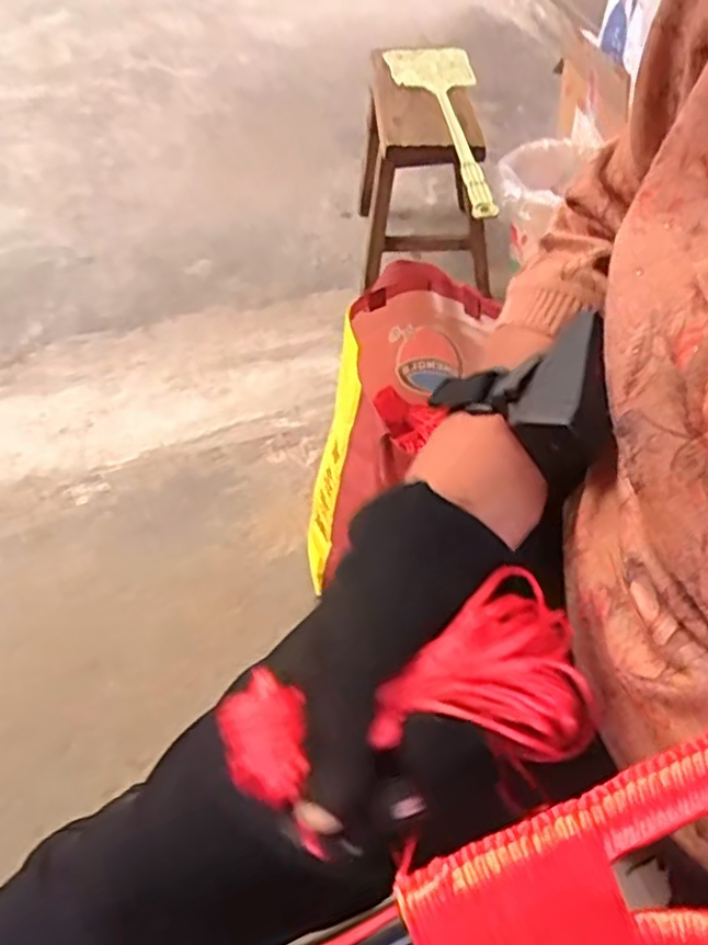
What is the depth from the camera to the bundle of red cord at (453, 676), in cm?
28.8
